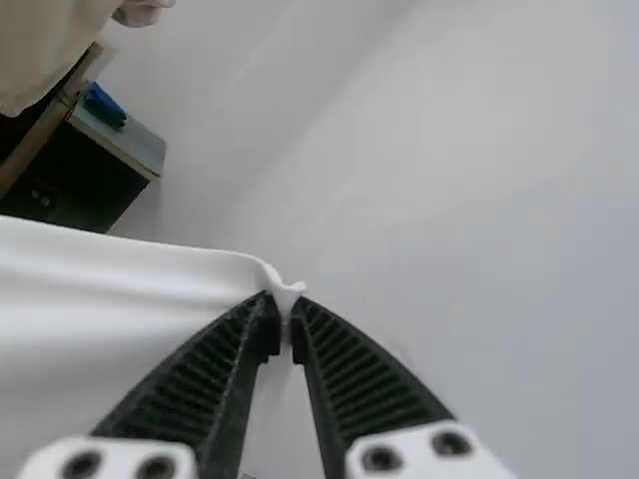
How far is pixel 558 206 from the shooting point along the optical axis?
2.002ft

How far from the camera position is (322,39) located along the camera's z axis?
3.651 feet

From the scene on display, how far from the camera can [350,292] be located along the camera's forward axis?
0.770 metres

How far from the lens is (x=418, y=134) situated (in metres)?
0.826

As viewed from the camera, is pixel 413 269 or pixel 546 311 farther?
pixel 413 269

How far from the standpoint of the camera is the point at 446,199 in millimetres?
728

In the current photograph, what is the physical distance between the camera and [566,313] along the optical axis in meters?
0.549

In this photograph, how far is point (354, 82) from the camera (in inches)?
39.06

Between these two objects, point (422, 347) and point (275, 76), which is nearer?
point (422, 347)

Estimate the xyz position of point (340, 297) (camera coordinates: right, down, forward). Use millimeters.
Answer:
(47, 109, 781)

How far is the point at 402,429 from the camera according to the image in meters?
0.078

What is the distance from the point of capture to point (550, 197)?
0.623 m

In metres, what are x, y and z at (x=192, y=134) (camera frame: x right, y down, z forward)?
(-0.345, -0.287, 1.293)

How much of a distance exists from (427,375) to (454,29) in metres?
0.649

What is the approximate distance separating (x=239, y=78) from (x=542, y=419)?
1088mm

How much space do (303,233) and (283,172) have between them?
7.30 inches

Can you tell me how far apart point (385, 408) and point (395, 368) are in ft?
0.037

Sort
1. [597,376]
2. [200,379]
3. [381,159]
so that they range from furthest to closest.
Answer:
[381,159] → [597,376] → [200,379]

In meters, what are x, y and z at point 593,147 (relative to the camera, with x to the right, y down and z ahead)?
(0.379, -0.119, 0.617)

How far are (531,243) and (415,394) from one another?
0.589 metres

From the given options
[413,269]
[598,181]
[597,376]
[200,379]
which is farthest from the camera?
[413,269]

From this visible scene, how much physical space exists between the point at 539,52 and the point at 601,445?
1.918 ft
